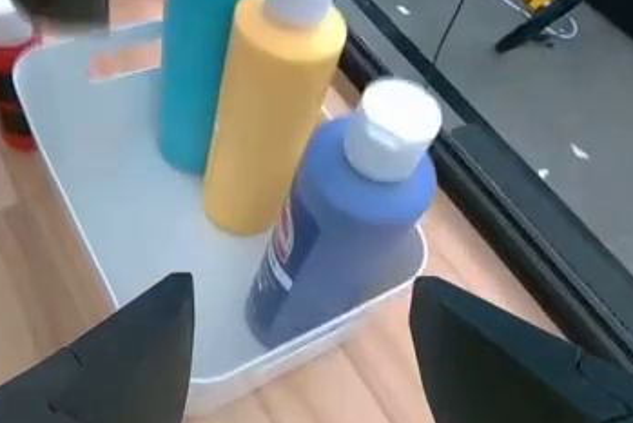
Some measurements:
Need to know: does aligning with the blue bottle seen at (365, 178) require a leftward move of the jaws?
No.
What is the distance that the fingertips are from the yellow bottle seen at (289, 33)?
16.7 cm.
